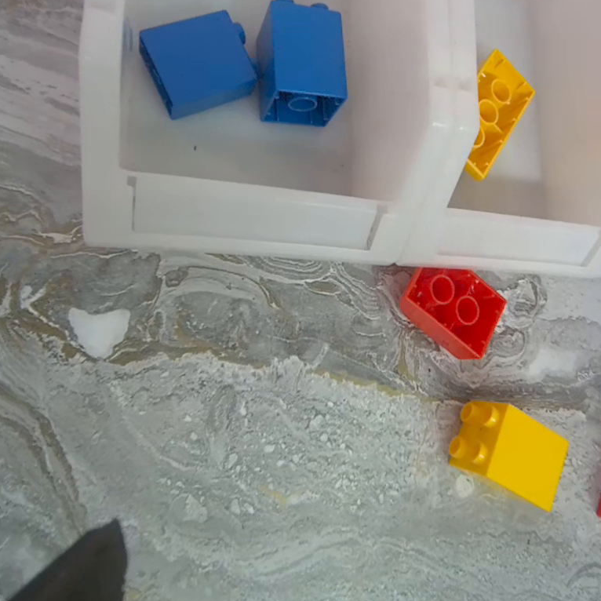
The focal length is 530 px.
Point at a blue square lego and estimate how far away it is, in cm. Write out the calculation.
Position in the image: (194, 54)
Endpoints: (151, 76), (245, 51)
Span in the image = sqrt((245 - 151)^2 + (76 - 51)^2) = 97 px
True span ≈ 4.0 cm
Distance from the camera = focal length * true span / span in the image = 530 * 4.0 / 97 = 21.9 cm
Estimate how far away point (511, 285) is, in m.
0.294
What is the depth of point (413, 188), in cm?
21.0
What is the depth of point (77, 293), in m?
0.205
